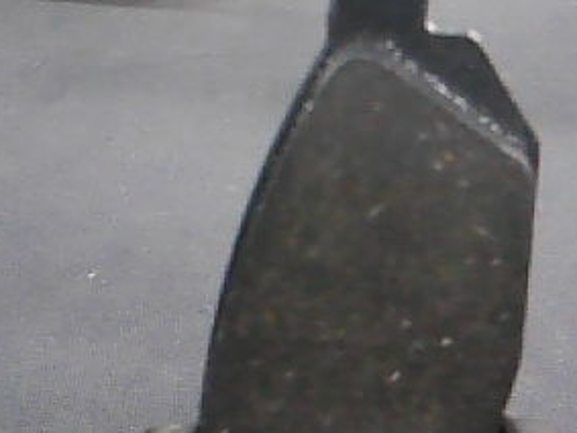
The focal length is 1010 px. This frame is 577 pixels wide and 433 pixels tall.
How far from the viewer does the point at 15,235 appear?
63.2cm

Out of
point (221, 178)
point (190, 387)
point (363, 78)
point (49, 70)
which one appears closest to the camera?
point (363, 78)

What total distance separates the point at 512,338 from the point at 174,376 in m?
0.412

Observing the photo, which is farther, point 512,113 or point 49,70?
point 49,70

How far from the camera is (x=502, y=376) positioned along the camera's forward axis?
0.381ft

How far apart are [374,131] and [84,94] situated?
0.714 m

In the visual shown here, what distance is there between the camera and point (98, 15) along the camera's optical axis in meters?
0.952

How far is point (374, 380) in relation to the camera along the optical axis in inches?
4.64

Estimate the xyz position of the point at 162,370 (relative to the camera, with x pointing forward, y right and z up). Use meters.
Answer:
(0.517, -0.064, -0.079)

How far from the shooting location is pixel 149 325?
55.0cm

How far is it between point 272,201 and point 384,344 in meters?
0.021

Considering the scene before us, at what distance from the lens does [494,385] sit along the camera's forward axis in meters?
0.116

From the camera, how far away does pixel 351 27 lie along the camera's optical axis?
0.114m

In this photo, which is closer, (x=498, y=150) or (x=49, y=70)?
(x=498, y=150)

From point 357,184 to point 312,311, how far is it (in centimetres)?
1.6

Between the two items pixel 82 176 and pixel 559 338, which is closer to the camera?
pixel 559 338

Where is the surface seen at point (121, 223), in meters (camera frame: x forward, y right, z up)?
(0.640, -0.104, -0.005)

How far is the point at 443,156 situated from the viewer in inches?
4.52

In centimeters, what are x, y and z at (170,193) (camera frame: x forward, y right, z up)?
(66.9, -7.7, 1.5)

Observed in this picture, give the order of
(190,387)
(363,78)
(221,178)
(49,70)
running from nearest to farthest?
(363,78) < (190,387) < (221,178) < (49,70)

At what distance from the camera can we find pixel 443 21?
35.84 inches

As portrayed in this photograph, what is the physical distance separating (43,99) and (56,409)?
1.184 feet
